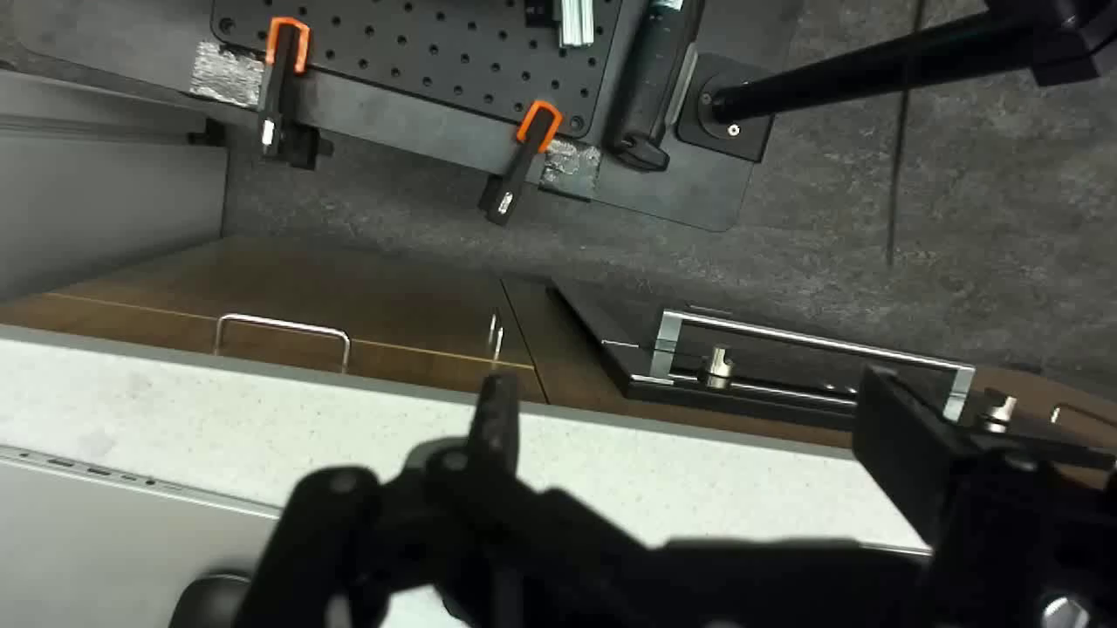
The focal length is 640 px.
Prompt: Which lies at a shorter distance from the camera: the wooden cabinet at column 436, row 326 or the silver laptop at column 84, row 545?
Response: The silver laptop is closest.

